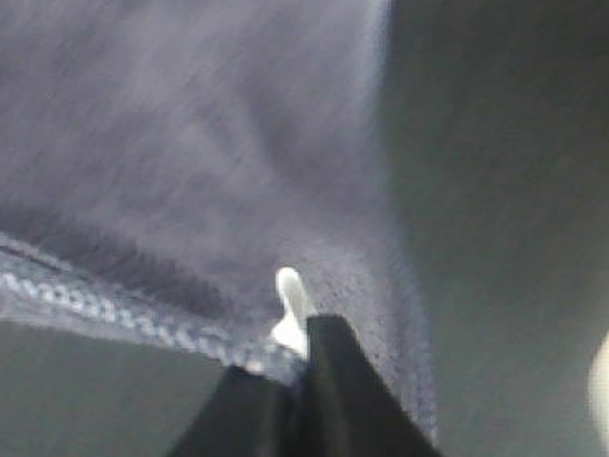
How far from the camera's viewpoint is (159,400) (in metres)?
0.322

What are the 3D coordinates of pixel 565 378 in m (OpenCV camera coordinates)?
(0.095, 0.054, 0.309)

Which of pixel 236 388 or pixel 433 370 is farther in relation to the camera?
pixel 433 370

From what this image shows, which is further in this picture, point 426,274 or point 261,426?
point 426,274

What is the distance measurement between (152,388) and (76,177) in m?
0.087

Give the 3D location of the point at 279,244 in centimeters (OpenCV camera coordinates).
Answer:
(-0.9, 0.6, 30.0)

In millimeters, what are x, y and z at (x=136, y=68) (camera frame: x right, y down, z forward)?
(-61, -58, 293)

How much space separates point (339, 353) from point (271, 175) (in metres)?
0.197

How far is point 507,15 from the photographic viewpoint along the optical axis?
28.3cm

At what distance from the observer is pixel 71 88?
11.58 inches

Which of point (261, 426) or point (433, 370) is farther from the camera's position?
point (433, 370)

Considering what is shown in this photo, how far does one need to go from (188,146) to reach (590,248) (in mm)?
148

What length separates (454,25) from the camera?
28.5 cm

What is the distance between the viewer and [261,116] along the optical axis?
0.294m

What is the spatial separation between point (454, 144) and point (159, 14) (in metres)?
0.115

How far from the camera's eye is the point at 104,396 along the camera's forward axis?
32.4 centimetres

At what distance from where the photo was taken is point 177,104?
294mm

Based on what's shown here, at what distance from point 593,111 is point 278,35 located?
0.114 meters

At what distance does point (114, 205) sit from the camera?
297mm

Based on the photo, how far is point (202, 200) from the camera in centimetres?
29.7

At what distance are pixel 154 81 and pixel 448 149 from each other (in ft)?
0.355
